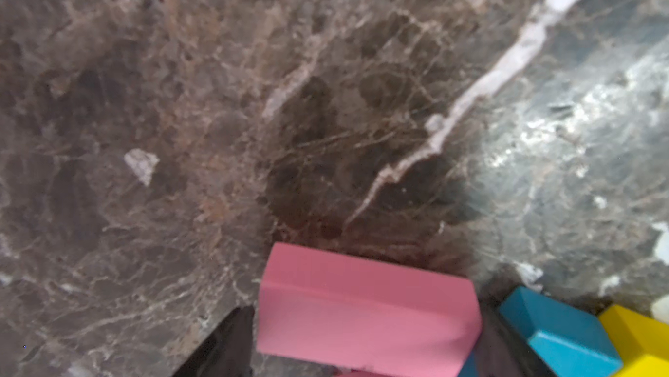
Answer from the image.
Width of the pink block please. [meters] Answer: 0.032 m
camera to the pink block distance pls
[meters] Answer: 0.085 m
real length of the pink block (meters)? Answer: 0.059 m
